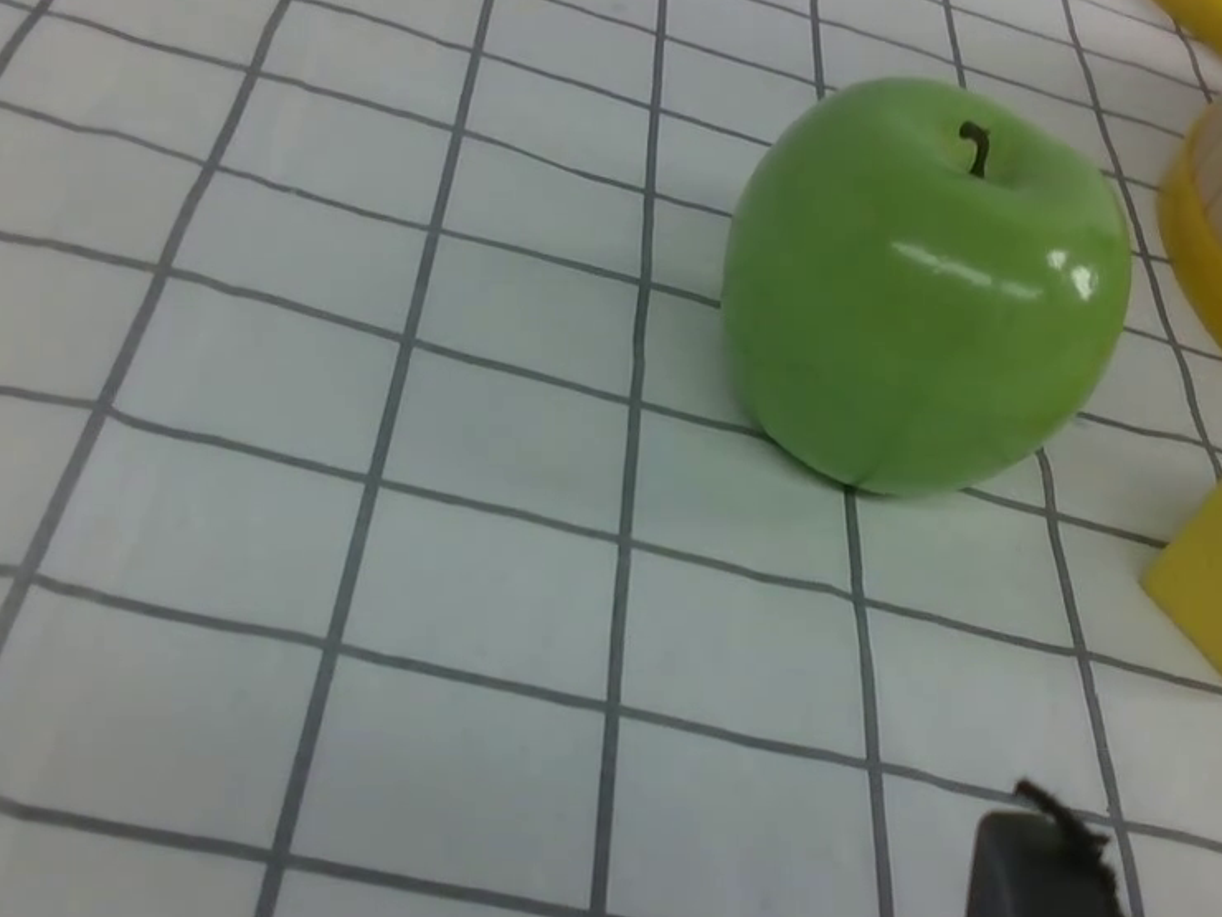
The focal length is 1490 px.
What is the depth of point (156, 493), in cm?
25.2
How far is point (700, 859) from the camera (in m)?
0.235
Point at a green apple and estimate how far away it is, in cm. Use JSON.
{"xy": [925, 260], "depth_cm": 26.3}
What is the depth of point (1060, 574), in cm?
31.1
